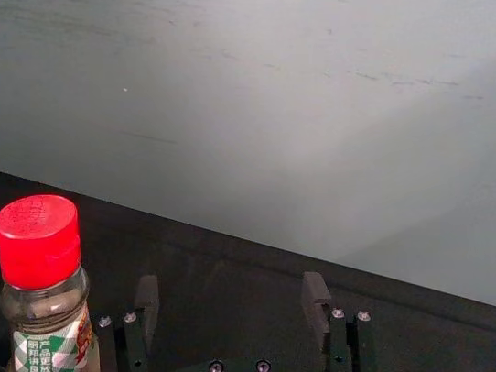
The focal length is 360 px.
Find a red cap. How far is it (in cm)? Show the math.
Position in the image: (36, 227)
Edges: (31, 196), (46, 287)
Apparent size = sqrt((46 - 31)^2 + (287 - 196)^2) = 92 px
Physical size: about 3.5 cm
Depth = focal length * physical size / apparent size = 360 * 3.5 / 92 = 13.7 cm
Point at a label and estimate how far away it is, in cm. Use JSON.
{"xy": [58, 351], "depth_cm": 15.3}
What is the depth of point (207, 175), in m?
0.719
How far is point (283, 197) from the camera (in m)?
0.691
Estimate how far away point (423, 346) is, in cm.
29.1
